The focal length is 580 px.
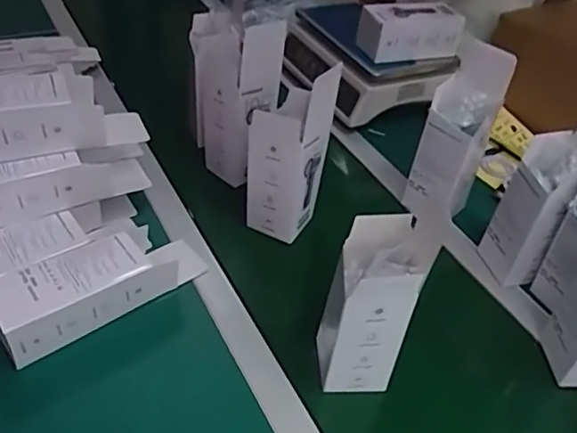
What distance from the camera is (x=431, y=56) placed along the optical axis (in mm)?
981

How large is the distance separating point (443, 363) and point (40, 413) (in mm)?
497

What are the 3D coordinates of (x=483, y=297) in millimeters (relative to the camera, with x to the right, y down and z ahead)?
(254, 105, 751)

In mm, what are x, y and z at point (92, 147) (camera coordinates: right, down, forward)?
(-229, -80, 670)

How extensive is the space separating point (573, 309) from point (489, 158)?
417 millimetres

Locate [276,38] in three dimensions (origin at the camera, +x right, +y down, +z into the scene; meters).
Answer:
(-0.016, -0.230, 0.744)

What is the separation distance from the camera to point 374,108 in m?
0.971

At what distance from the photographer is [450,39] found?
98.3cm

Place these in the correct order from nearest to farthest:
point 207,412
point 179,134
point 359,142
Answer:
point 207,412 → point 359,142 → point 179,134

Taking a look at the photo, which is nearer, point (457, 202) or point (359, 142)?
point (457, 202)

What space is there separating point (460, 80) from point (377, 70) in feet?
0.752

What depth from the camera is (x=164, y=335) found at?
0.666 m

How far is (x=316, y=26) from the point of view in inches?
42.47

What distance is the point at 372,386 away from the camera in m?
0.622

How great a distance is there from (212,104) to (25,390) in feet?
1.453

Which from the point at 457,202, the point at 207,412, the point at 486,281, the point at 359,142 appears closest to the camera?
the point at 207,412

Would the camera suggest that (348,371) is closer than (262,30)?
Yes

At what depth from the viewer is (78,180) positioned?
25.97 inches

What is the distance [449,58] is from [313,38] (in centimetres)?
25.4

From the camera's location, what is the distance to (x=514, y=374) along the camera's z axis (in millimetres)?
736

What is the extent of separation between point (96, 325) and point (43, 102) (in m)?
0.249

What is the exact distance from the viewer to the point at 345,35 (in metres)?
1.036

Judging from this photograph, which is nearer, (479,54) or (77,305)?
(77,305)
